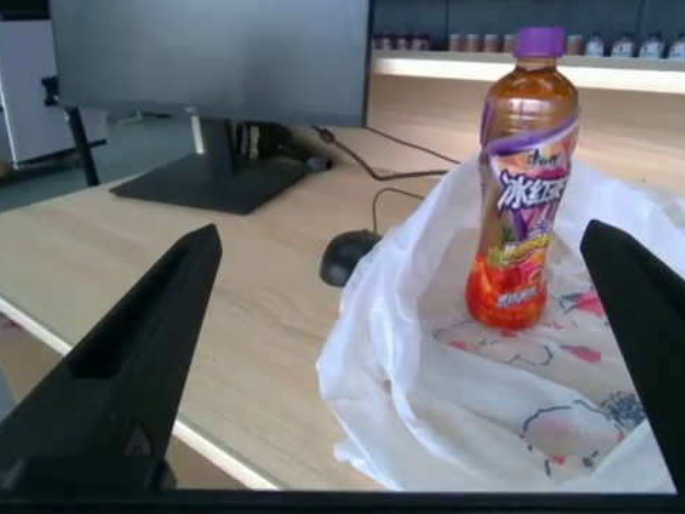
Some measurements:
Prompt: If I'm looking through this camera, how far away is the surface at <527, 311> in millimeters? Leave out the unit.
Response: 360

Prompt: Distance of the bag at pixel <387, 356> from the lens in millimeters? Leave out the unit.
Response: 297

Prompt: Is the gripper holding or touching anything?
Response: The gripper's jaws are open and it doesn't appear to be holding anything.

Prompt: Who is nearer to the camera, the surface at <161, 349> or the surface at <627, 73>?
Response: surface at <161, 349>

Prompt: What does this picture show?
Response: It shows a gripper's view of a wooden desk with a bottled drink on a white plastic bag, next to a mouse and a monitor.

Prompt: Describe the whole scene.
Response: A light wooden desk holds a monitor on a black stand, a black computer mouse and some cables. On the right, a bottle of reddish-brown drink with a purple cap stands on a crumpled white plastic bag with printed designs. Behind the desk is a shelf lined with small containers, and the black jaws of a gripper show at the sides of the view.

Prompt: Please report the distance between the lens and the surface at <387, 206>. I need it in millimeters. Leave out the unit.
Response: 613

